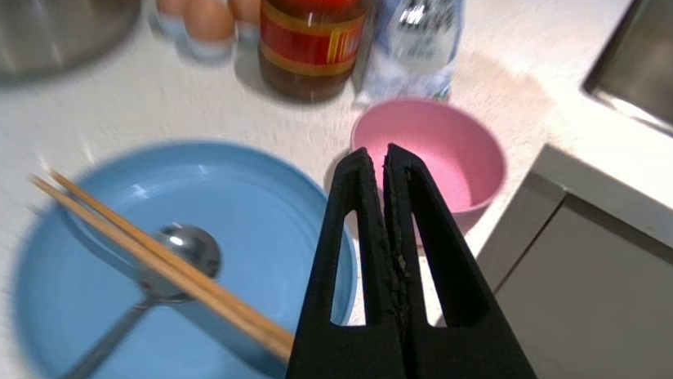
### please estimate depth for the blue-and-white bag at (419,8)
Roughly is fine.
43 cm

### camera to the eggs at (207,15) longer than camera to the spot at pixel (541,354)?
no

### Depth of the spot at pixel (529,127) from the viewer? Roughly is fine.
49 cm

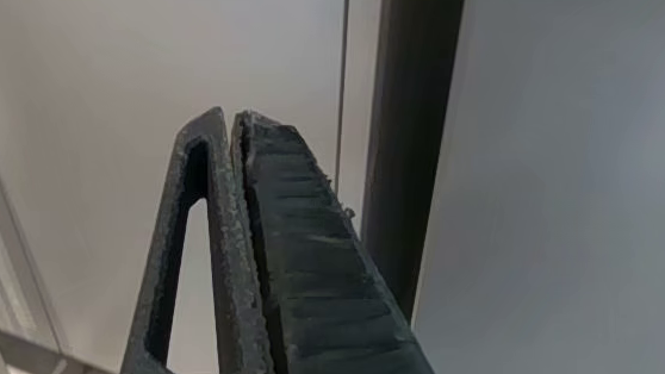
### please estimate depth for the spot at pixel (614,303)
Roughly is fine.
40 cm

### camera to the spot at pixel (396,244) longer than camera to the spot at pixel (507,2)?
yes

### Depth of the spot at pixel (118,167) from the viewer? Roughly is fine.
58 cm

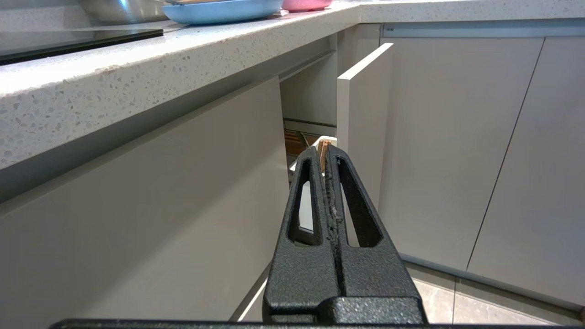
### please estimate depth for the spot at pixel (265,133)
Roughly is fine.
47 cm

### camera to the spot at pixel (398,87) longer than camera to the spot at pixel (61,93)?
yes

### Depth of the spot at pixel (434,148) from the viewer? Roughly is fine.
77 cm

